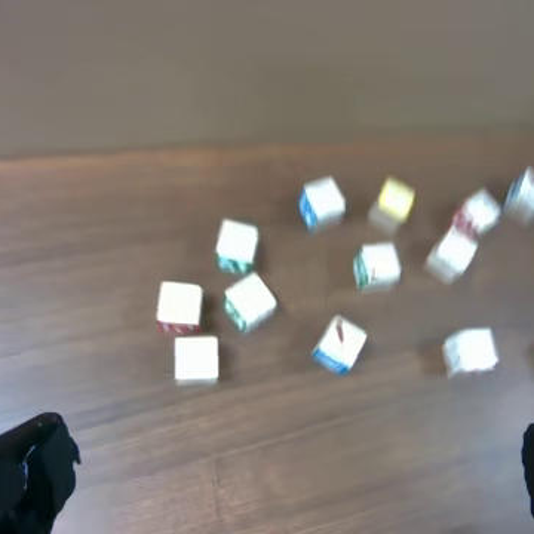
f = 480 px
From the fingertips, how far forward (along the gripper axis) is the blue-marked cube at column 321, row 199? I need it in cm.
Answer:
33.3
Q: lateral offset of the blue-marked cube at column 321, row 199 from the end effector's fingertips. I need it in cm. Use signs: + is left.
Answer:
-1.3
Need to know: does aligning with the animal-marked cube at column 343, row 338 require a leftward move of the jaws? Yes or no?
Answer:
No.
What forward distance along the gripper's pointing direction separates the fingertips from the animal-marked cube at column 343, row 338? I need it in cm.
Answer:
24.0
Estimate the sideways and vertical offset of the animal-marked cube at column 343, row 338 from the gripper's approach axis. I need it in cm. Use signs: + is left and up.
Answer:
[-2.9, -14.1]
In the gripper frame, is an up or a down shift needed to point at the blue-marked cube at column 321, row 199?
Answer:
down
